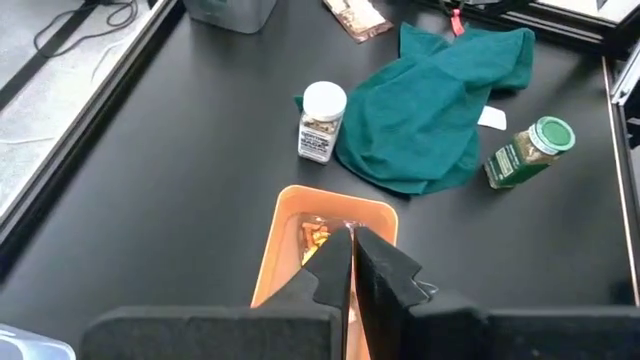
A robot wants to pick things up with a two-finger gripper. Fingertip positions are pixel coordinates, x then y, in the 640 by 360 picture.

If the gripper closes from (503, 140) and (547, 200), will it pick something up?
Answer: No

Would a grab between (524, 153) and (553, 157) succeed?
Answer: No

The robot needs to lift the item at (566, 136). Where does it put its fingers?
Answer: [[525, 117], [546, 179]]

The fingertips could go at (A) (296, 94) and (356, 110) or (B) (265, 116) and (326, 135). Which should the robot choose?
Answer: A

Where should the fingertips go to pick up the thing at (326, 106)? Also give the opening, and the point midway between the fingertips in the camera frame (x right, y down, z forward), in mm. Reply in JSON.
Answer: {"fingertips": [[294, 106], [350, 123]], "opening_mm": 66, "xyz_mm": [0, -77, 368]}

